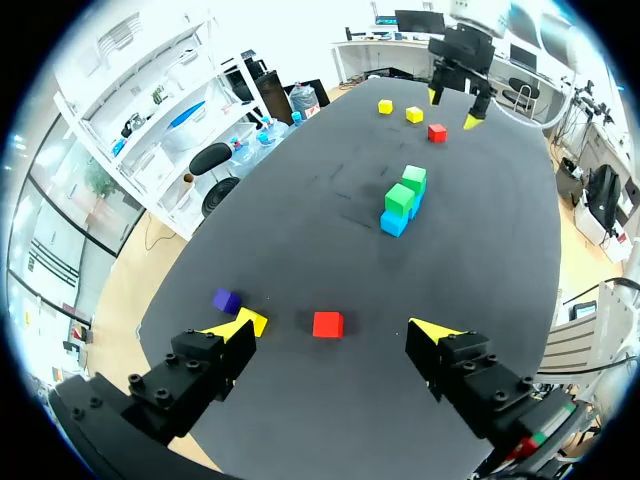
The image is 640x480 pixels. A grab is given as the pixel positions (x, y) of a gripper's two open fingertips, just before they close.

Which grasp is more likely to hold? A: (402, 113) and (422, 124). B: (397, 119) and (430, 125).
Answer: A

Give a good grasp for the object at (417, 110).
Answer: [[398, 116], [430, 121]]

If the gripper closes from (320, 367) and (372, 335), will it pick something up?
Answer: No

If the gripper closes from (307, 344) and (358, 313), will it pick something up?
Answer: Yes

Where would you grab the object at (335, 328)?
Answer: [[310, 326], [351, 326]]

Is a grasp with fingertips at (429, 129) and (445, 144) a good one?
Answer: Yes

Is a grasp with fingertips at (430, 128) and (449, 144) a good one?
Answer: Yes

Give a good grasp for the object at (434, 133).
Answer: [[424, 138], [447, 134]]

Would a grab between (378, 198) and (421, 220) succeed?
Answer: Yes

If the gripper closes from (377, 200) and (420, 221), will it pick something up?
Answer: Yes

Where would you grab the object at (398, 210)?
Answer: [[388, 187], [432, 202]]

